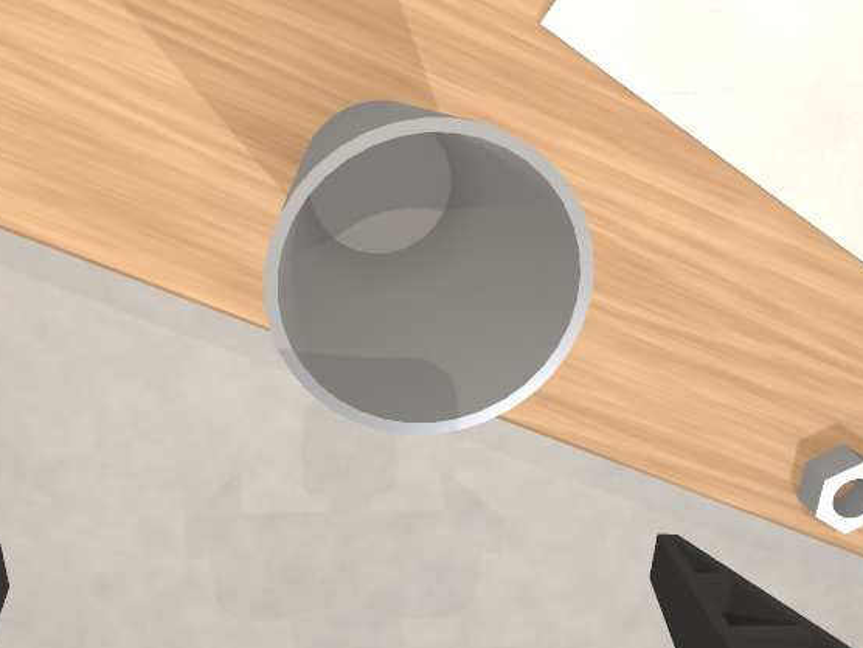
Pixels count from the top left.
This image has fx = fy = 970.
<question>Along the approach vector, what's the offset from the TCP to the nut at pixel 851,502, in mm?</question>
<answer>About 186 millimeters.</answer>
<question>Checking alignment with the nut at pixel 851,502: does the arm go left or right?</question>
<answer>The nut at pixel 851,502? right.</answer>
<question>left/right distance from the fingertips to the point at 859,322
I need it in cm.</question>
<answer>Roughly 18.5 centimeters to the right for the point at 859,322.</answer>
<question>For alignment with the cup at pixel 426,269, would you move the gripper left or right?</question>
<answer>I'm going with right.</answer>
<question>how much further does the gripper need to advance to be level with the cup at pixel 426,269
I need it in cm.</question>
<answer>Roughly 16.8 centimeters ahead of the tips.</answer>
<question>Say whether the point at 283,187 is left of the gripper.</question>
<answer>Yes</answer>
